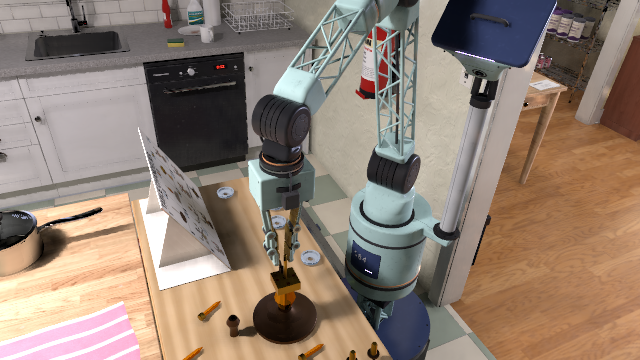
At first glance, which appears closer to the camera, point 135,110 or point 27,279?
point 27,279

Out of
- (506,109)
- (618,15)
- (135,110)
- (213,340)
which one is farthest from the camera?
(618,15)

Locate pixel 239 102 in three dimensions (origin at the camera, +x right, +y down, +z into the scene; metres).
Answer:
(-0.537, -0.517, 3.087)

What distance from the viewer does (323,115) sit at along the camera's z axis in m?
3.243

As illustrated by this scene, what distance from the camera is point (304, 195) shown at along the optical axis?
3.116 feet

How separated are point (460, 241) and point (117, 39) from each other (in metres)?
2.431

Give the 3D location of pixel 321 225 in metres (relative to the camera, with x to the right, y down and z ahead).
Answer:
(0.009, 0.284, 2.887)

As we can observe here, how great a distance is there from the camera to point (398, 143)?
4.845ft

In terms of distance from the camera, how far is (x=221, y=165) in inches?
133.63

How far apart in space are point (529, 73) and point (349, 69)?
1.226 metres

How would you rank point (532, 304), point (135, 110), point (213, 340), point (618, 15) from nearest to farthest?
1. point (213, 340)
2. point (532, 304)
3. point (135, 110)
4. point (618, 15)

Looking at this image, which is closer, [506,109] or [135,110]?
[506,109]

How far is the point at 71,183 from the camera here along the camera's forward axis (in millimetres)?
2977

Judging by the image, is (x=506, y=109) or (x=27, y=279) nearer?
(x=27, y=279)

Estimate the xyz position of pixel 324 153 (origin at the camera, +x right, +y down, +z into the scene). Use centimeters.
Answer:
(3.3, -19.3, 336.6)

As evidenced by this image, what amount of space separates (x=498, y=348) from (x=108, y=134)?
98.19 inches

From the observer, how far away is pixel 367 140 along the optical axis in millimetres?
2734

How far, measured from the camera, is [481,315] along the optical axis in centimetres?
236.1

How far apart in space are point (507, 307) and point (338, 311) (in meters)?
1.573

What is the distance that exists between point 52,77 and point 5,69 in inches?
8.60

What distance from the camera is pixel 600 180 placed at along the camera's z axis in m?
3.461

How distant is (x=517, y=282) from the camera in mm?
2563

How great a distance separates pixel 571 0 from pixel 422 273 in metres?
3.919
